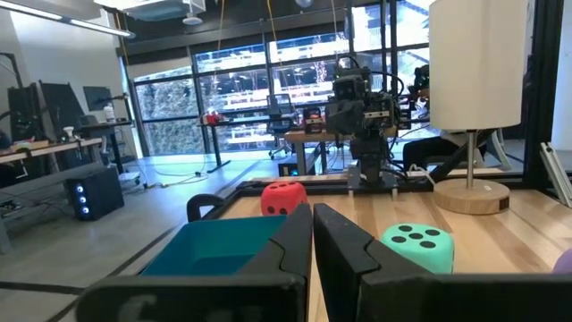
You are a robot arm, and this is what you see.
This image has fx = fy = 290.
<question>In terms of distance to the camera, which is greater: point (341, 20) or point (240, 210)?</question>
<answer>point (341, 20)</answer>
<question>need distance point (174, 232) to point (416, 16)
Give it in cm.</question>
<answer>413</answer>
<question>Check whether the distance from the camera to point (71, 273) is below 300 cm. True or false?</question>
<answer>true</answer>
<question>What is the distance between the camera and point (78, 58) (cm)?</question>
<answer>419</answer>
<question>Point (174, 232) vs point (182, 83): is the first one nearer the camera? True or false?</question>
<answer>true</answer>
